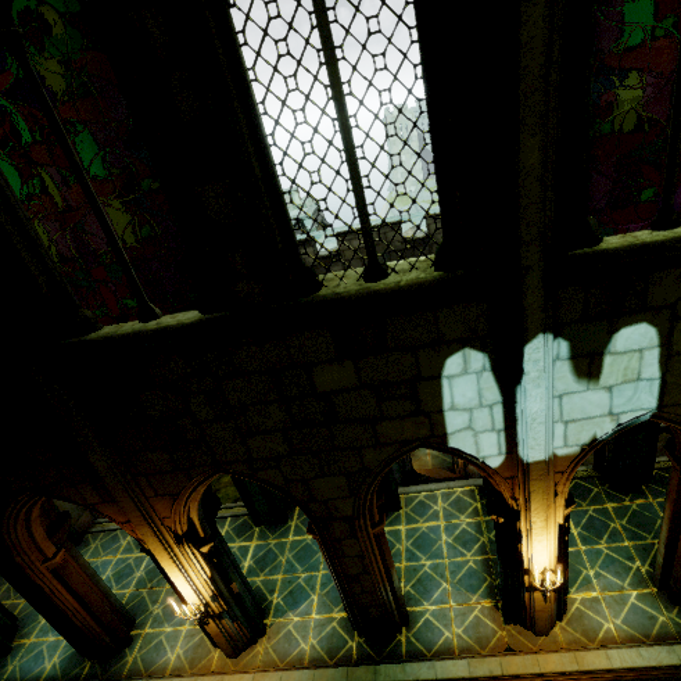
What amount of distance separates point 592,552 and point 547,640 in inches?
84.6

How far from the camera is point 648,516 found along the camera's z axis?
8904 millimetres

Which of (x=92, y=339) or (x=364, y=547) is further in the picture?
(x=364, y=547)

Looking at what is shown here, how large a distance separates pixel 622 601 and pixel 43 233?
1077 cm

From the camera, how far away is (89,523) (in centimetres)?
1333

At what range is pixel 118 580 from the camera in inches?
446

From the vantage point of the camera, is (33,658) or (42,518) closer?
(42,518)

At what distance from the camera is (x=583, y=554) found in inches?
338

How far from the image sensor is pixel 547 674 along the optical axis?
6879 millimetres

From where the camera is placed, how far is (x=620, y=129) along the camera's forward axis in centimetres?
5140

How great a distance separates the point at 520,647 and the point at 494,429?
15.9 ft

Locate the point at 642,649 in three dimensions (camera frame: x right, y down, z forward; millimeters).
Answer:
(5103, 5201, 6745)

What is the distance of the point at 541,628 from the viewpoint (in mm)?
7380

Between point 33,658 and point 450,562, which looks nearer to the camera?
point 450,562

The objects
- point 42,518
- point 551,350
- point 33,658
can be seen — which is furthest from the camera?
point 33,658

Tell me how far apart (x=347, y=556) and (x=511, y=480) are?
302cm

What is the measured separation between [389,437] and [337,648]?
5293 mm

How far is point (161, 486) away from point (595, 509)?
9.00 metres

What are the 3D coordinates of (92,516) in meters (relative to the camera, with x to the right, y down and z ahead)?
(-7.13, 5.18, 13.47)

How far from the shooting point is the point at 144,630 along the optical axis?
988 cm

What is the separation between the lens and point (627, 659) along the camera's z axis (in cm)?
669

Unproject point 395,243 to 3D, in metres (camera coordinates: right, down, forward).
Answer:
(2.39, -3.92, 18.18)

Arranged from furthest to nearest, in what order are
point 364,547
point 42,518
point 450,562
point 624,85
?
point 624,85
point 450,562
point 42,518
point 364,547
